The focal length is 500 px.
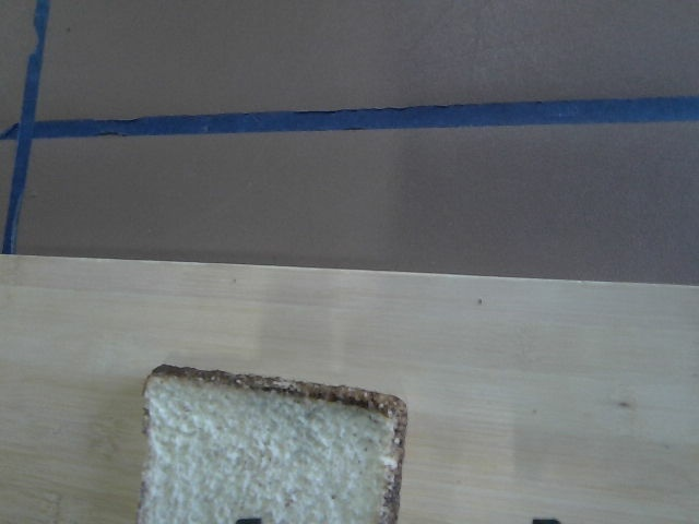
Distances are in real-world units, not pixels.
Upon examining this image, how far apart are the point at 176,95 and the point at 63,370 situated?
148mm

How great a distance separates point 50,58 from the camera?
0.284 metres

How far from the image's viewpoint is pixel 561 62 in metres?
0.215

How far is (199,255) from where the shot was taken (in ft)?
0.805

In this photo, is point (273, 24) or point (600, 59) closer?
point (600, 59)

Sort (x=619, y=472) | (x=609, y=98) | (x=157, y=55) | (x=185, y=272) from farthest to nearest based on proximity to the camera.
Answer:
(x=157, y=55) → (x=185, y=272) → (x=609, y=98) → (x=619, y=472)

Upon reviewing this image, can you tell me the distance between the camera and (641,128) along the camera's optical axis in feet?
0.670

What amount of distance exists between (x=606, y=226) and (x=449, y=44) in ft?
0.347

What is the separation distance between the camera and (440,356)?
7.88 inches

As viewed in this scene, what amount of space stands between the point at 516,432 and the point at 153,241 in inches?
7.40

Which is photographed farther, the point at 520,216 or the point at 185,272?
the point at 185,272

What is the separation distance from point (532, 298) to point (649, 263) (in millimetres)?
48

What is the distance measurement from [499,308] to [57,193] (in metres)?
0.234

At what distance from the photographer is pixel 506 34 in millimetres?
223

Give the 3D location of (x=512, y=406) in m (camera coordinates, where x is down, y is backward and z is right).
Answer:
(0.055, -0.191, 0.061)

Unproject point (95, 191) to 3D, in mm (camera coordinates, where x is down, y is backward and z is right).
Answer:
(-36, -265, -134)

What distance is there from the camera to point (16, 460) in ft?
0.800

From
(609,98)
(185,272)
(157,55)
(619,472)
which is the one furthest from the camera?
(157,55)

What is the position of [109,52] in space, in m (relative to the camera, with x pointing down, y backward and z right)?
(-0.113, -0.274, -0.131)

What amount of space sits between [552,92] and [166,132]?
0.186 metres

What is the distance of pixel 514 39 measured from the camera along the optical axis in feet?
0.727

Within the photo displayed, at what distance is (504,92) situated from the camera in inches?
8.66

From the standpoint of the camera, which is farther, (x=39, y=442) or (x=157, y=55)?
(x=157, y=55)
